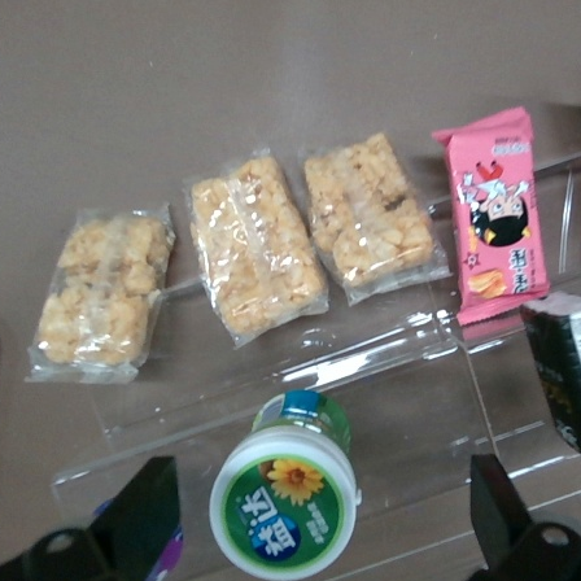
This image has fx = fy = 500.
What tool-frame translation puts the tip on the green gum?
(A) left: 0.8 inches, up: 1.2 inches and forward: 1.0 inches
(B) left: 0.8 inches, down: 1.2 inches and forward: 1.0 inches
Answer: (B) left: 0.8 inches, down: 1.2 inches and forward: 1.0 inches
